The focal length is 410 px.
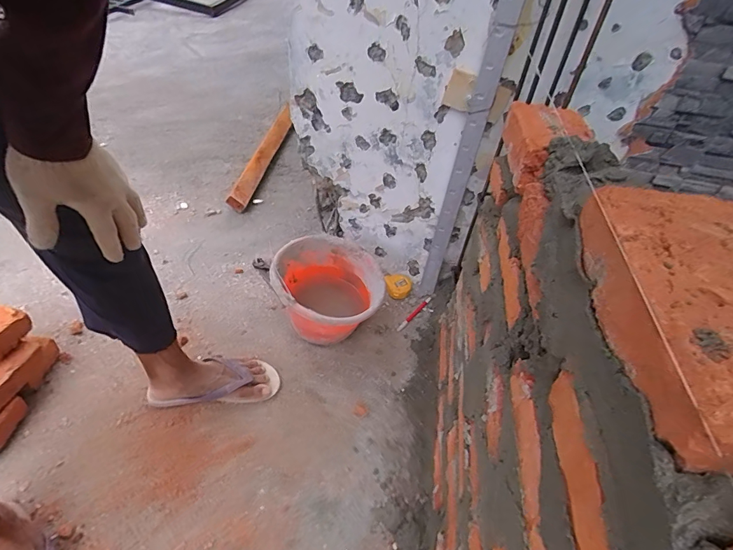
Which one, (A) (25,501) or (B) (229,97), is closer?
(A) (25,501)

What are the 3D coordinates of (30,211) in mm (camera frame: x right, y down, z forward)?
(-356, -67, 433)

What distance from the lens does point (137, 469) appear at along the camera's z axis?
0.721 metres

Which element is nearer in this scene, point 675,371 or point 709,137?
point 675,371

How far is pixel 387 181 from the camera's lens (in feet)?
3.037

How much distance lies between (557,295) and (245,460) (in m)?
0.646

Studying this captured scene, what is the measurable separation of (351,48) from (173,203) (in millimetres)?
811

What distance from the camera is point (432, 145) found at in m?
0.852

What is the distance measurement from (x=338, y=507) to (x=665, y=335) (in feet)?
2.117

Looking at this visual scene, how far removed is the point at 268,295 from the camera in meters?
1.039

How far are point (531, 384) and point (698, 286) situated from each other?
0.158 metres

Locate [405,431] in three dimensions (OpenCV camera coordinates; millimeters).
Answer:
(77, 308, 805)

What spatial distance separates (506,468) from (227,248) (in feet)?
3.236

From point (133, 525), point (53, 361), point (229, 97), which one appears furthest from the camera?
point (229, 97)

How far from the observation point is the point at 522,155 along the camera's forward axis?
19.83 inches

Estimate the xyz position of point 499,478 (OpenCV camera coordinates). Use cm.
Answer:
(12.2, 18.5, 37.2)

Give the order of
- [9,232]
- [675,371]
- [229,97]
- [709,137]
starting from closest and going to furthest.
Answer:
[675,371], [709,137], [9,232], [229,97]

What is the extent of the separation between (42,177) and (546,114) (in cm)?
64.1

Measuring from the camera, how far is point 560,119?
1.990 ft

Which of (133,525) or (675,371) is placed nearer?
(675,371)

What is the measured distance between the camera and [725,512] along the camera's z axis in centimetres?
15.9

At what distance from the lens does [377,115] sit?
0.827m

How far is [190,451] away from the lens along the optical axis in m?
0.749
